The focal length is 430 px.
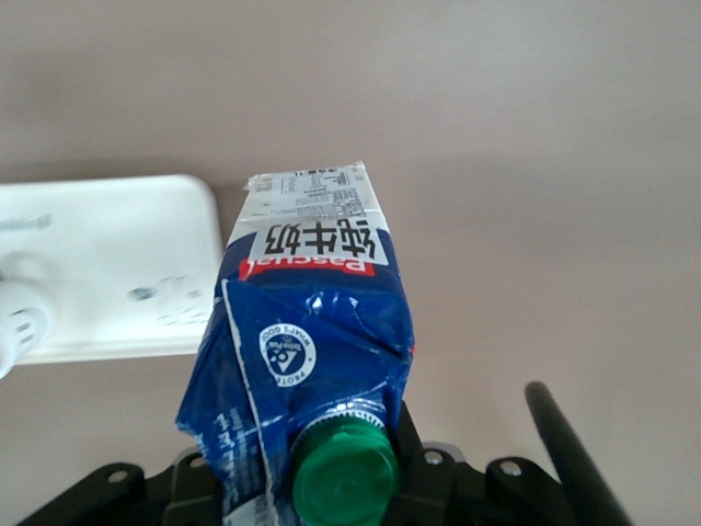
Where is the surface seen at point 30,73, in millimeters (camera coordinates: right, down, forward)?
(-328, -194, 427)

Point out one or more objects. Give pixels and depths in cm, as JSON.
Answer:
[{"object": "tray", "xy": [111, 252], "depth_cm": 49.0}, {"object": "carton", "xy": [312, 318], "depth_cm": 12.0}]

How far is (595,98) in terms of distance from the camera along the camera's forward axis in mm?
453

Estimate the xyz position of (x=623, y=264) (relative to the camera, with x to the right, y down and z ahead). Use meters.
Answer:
(0.336, 0.000, 0.522)

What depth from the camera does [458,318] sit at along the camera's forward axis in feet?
1.775

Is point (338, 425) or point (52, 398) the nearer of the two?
point (338, 425)

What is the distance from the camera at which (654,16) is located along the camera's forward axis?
1.401ft

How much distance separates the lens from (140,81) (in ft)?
1.419

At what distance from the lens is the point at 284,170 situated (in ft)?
1.539

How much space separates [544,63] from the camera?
0.439m

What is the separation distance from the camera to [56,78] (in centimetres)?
42.9

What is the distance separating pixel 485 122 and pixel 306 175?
0.281 m

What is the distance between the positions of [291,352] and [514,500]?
0.065m

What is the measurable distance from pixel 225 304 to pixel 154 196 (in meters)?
0.403

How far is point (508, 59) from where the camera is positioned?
0.437m

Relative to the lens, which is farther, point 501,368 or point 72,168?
point 501,368

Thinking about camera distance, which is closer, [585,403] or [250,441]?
[250,441]
